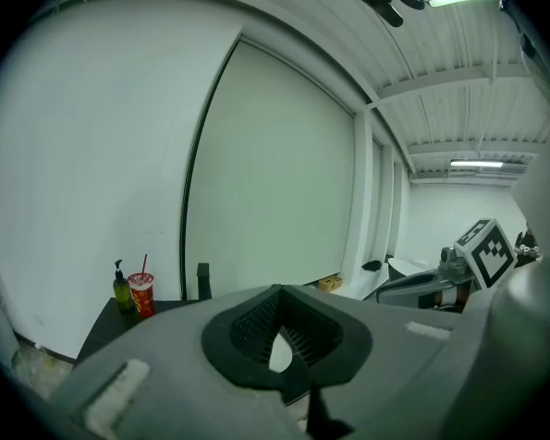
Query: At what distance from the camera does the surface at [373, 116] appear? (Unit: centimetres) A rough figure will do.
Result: Estimated at 132cm.
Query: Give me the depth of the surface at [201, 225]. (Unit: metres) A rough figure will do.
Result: The camera is 0.68m from the surface at [201, 225].
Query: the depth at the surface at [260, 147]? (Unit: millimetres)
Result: It's about 796mm away.
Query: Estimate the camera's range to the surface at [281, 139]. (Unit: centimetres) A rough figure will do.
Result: Roughly 86cm.
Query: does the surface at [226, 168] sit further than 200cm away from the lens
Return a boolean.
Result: false
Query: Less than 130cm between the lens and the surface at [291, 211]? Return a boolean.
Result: true
